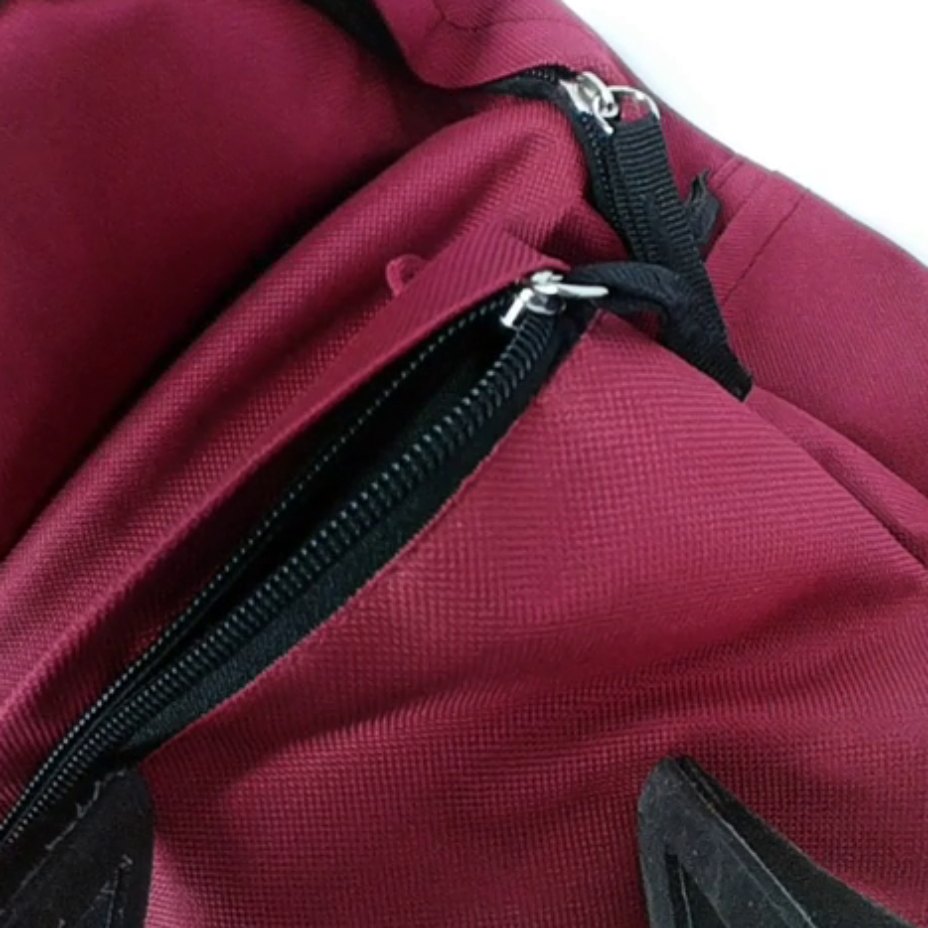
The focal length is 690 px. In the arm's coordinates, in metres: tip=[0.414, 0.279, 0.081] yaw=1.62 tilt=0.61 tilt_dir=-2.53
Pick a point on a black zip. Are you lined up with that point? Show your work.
Black zip: pixel (279, 575)
Spot straight below the gripper: (416, 796)
Gap right in the picture ≈ -0.014 m
Gap up in the picture ≈ 0.035 m
Picture right, in the arm's axes = (cos(yaw), sin(yaw)) = (cos(1.62), sin(1.62)) = (-0.049, 0.999)
Picture up, in the arm's axes = (-sin(yaw), cos(yaw)) = (-0.999, -0.049)
Move = gap right × picture right + gap up × picture up = -0.014 × (-0.049, 0.999) + 0.035 × (-0.999, -0.049) = (-0.034, -0.016) m
Target = tip + move = (0.414, 0.279) + (-0.034, -0.016) = (0.380, 0.263) m
Length of the move = √((-0.034)² + (-0.016)²) = 0.038 m
Lined up (within 0.02 m)? 0.038 ≥ 0.02, so no
